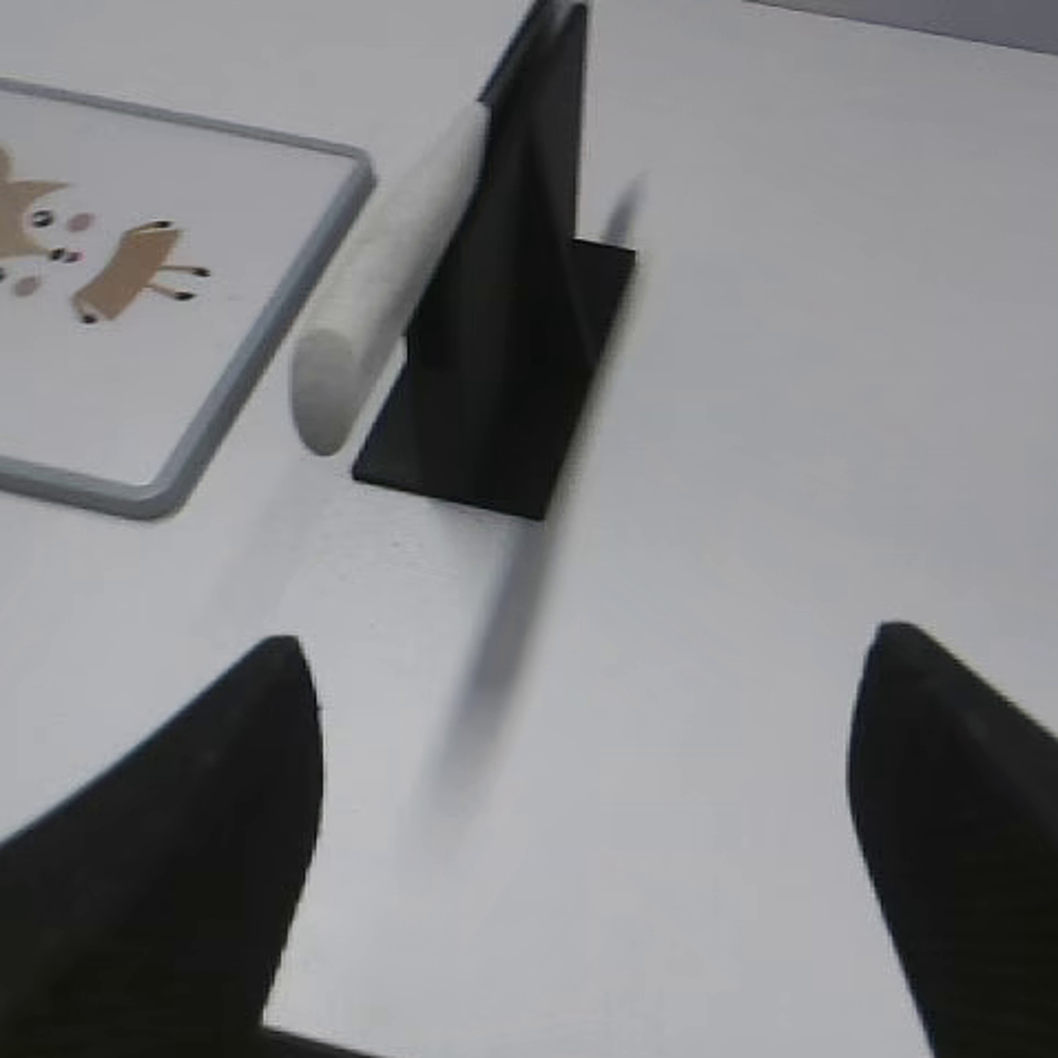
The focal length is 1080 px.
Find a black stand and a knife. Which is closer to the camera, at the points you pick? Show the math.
Black stand: at (523, 291), depth ~ 41.5 cm
Knife: at (384, 268), depth ~ 28.3 cm
Depths: 28.3 < 41.5
Closer to the camera: knife
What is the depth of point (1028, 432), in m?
0.452
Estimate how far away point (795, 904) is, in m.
0.337
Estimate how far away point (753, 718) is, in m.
0.373
